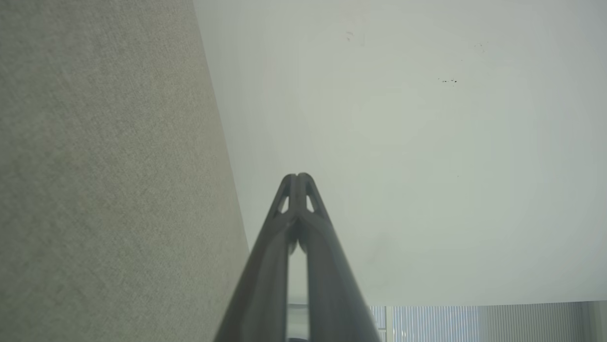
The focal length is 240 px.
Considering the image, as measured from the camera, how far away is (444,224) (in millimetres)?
824

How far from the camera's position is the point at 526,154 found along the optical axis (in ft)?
2.112

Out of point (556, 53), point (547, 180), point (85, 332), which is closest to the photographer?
point (85, 332)

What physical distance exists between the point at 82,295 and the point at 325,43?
547 millimetres

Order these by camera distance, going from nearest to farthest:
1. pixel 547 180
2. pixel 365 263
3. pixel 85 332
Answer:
pixel 85 332 → pixel 547 180 → pixel 365 263

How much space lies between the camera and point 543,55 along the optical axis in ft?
1.624

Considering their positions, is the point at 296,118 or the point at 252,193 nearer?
the point at 296,118

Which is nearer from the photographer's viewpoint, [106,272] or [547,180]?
[106,272]

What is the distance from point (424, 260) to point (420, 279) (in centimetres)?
11.0

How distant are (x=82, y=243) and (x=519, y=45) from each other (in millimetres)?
768

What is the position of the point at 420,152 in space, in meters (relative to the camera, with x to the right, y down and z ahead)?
(0.327, -0.052, 0.668)

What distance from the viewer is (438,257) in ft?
2.923

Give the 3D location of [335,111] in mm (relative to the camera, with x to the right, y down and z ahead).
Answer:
(81, -152, 611)

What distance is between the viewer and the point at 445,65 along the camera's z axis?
53.2 cm

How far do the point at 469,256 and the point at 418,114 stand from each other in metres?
0.654

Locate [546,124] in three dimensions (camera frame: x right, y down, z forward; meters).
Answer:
(0.634, -0.120, 0.588)

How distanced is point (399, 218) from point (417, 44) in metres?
0.542

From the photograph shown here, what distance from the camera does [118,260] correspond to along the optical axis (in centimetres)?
17.1

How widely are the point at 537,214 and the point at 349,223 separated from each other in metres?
0.630

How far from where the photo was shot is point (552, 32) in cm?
46.5

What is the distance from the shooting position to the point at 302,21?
1.617ft

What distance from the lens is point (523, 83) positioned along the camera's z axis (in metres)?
0.536
